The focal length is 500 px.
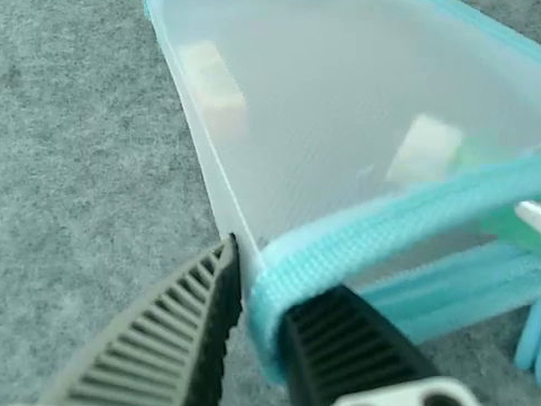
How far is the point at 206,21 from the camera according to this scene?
0.241 meters

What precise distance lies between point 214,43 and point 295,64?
0.136 ft

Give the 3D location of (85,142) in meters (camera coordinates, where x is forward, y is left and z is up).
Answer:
(0.219, 0.079, 0.026)

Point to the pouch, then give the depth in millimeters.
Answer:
(314,92), 201 millimeters

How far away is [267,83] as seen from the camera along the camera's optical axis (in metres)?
0.206

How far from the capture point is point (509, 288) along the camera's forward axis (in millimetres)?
136

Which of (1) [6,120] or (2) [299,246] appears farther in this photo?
(1) [6,120]

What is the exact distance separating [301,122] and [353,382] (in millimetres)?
122

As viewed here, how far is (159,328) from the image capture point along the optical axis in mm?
95

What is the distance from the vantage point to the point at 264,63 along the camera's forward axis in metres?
0.216

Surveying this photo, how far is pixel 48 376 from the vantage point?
186 mm

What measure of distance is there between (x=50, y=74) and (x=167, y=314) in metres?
0.176

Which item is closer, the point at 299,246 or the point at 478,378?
the point at 299,246

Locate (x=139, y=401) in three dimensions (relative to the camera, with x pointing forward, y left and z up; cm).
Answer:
(7.9, 2.0, -3.0)

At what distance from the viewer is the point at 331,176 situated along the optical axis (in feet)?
0.548

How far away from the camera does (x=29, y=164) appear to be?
0.217 meters

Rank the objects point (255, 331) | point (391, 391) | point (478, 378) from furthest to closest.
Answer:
1. point (478, 378)
2. point (255, 331)
3. point (391, 391)

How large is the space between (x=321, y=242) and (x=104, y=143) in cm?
14.1
